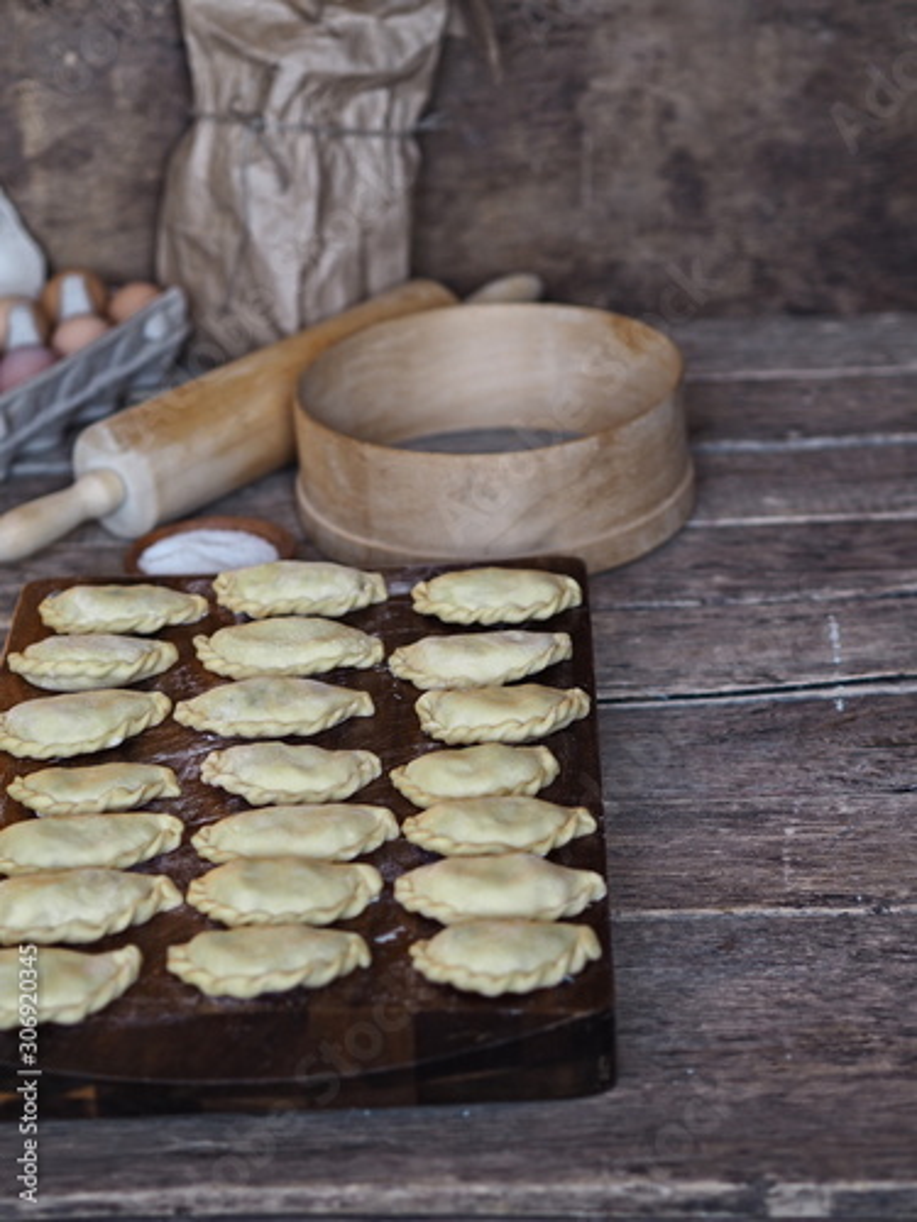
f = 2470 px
Q1. Please estimate the real-world length of the wooden sieve at pixel x=495, y=436, taking its longest visible dimension. Report lengths in cm. Round it. Spell it out.
A1. Twenty-one centimetres

Q2. Which has the larger distance to the camera, the dumpling at pixel x=497, y=888 or the wooden sieve at pixel x=495, y=436?
A2. The wooden sieve

Q3. The length of the dumpling at pixel x=497, y=888 is what (cm)? Round it. Spell it out.
A3. Eight centimetres

